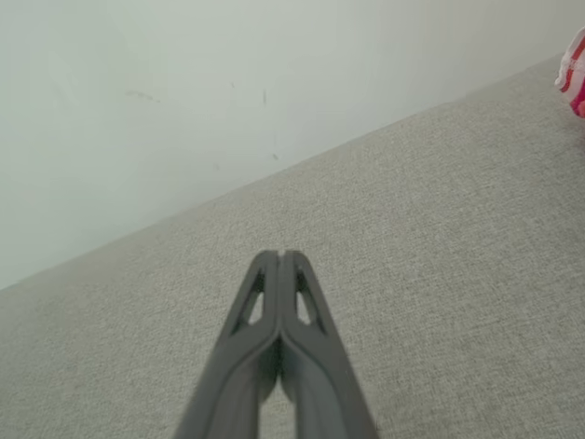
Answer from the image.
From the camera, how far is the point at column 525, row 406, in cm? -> The point at column 525, row 406 sits about 16.9 cm away.
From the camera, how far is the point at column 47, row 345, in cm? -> The point at column 47, row 345 sits about 35.7 cm away.
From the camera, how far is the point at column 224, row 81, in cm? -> The point at column 224, row 81 sits about 65.1 cm away.
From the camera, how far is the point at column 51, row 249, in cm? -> The point at column 51, row 249 sits about 81.7 cm away.
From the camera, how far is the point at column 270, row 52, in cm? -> The point at column 270, row 52 sits about 62.8 cm away.
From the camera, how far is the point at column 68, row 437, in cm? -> The point at column 68, row 437 sits about 26.2 cm away.
